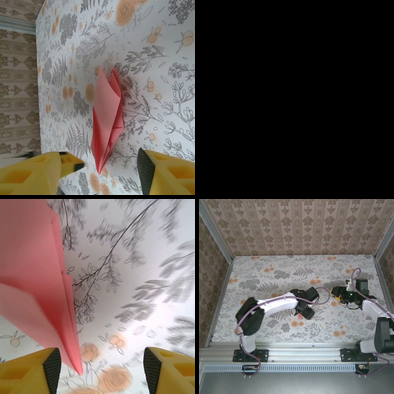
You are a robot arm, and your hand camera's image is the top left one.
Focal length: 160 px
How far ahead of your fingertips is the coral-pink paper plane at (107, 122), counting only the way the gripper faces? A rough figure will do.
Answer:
Approximately 6 inches
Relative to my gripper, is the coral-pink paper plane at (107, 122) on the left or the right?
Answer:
Right
